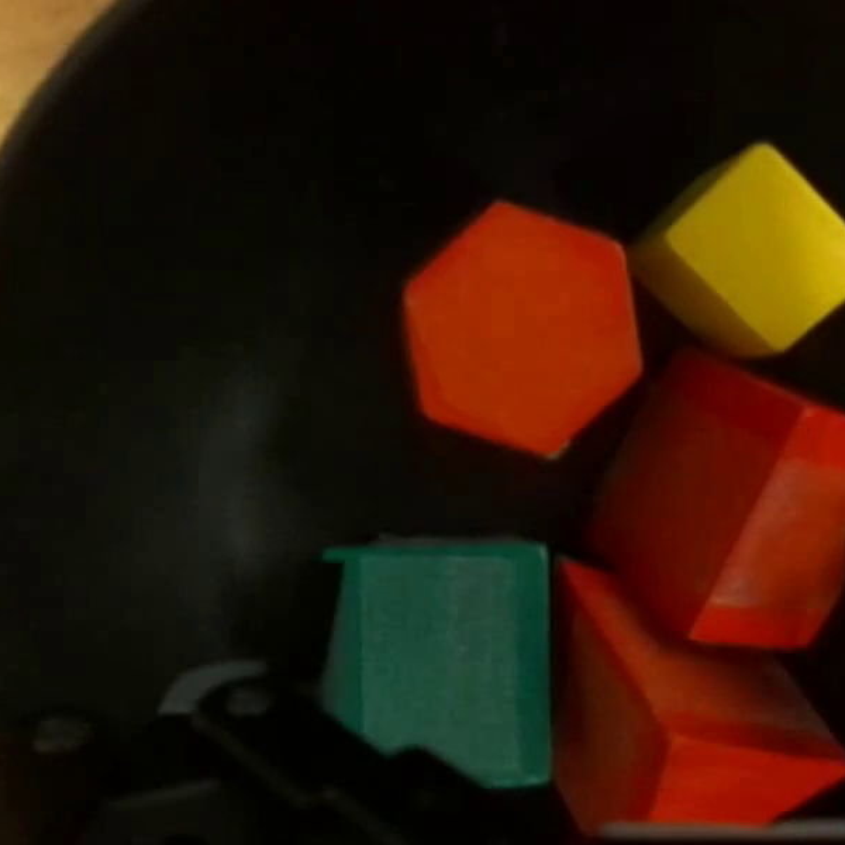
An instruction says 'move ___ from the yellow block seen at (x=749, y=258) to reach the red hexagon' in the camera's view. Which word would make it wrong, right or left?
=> Right
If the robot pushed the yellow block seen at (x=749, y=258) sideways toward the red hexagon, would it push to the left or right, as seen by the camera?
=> Left
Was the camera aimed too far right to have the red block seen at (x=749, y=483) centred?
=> No
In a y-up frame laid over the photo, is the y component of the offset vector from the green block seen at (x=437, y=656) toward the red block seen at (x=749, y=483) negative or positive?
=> Positive
